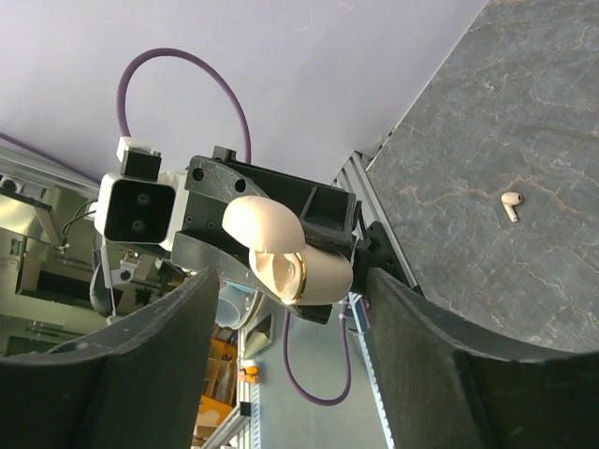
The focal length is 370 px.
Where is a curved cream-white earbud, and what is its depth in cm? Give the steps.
Position in the image: (510, 198)
Edges: (508, 215), (513, 191)
Size in pixels = sqrt((513 - 508)^2 + (215 - 191)^2) = 25 px
True size: about 2.5 cm
Depth = focal length * true size / size in pixels = 370 * 2.5 / 25 = 37.0 cm
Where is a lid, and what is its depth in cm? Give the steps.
Position in the image: (258, 222)
Edges: (263, 197), (263, 252)
Size in pixels = 252 - 197 = 55 px
True size: about 2.2 cm
Depth = focal length * true size / size in pixels = 370 * 2.2 / 55 = 14.8 cm
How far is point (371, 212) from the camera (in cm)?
62.0
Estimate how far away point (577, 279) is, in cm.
30.6
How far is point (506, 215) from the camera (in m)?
0.386
